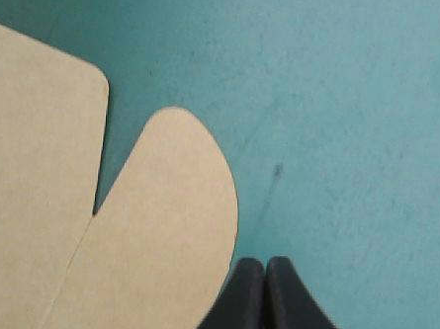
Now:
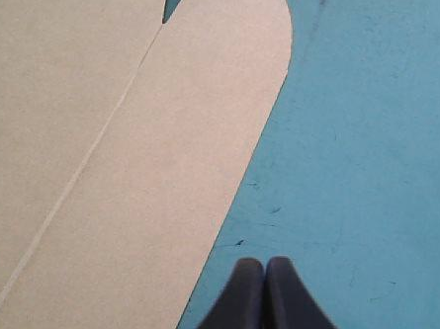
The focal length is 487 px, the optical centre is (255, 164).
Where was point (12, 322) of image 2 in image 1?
out of view
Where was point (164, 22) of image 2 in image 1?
[95, 213]
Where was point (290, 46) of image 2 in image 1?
[235, 235]
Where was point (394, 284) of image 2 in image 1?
out of view
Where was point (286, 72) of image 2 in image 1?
[228, 269]
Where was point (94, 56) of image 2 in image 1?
[19, 263]
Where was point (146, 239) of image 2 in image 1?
out of view
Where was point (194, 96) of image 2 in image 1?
[125, 306]
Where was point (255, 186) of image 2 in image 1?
out of view
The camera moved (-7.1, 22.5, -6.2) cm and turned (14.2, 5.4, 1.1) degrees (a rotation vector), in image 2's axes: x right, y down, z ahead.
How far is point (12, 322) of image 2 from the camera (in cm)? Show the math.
Same point in image 1: out of view, so can't triangulate
Depth by eye ≈ 28.0 cm
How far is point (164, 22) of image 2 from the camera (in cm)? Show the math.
Same point in image 1: (95, 213)
Lens distortion: small
With the camera's turn undone = (95, 213) rotated by (-14.2, -5.4, -1.1) degrees = (33, 349)
Parallax in y = 349 - 22 = 327 px
Pixels from centre = 349 - 164 = 185 px
Depth = (focal length × move down - pixels from centre × move ahead) / parallax = (487 × 22.5 - 185 × (-6.2)) / 327 = (10957.5 - (-1147)) / 327 = 12104.5 / 327 = 37.0 cm
